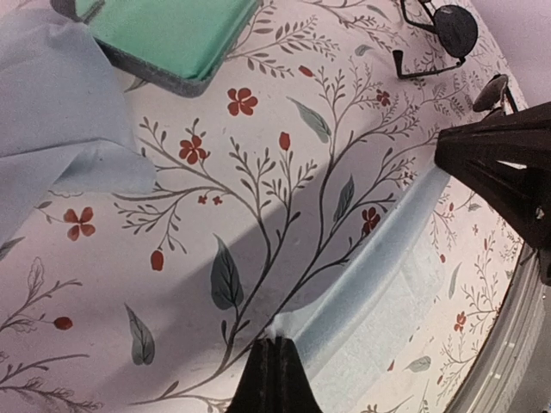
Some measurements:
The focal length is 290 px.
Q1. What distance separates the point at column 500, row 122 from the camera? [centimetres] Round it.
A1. That's 11 centimetres.

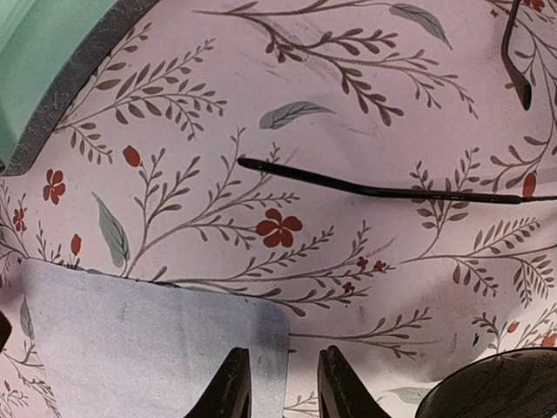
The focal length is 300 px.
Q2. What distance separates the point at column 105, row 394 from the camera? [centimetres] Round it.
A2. That's 12 centimetres.

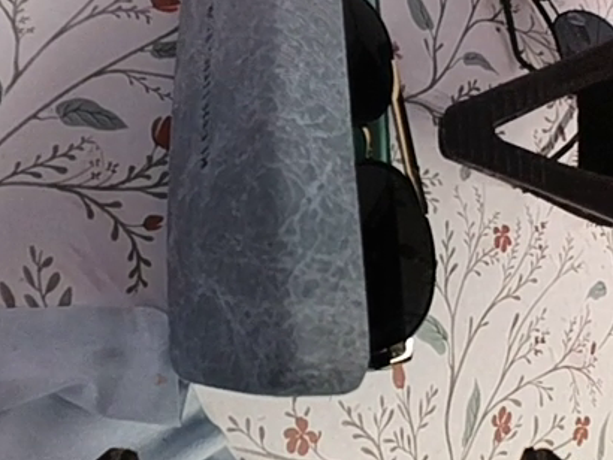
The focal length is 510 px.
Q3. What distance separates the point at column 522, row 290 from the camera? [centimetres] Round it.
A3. That's 23 centimetres.

